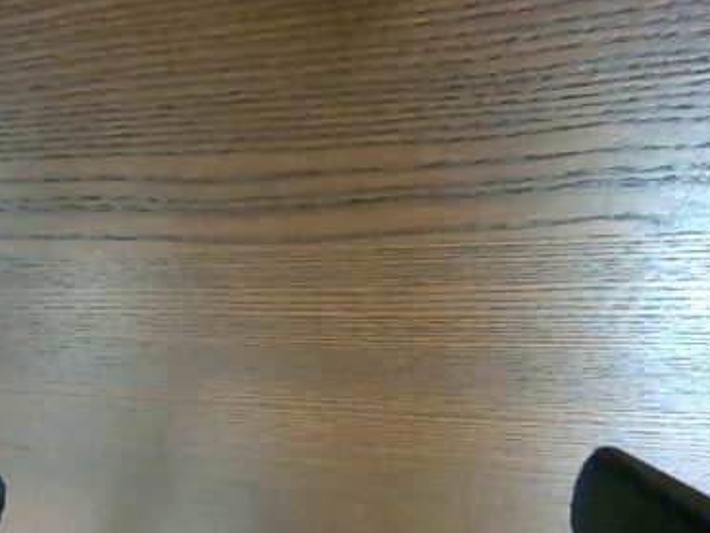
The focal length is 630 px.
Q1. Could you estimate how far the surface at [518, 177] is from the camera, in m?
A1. 0.150

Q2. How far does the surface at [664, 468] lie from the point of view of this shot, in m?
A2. 0.209

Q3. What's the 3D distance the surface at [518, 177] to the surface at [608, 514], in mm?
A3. 80

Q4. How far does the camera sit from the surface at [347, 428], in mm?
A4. 221

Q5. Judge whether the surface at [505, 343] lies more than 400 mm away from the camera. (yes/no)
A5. no

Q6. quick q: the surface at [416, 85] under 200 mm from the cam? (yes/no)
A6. yes

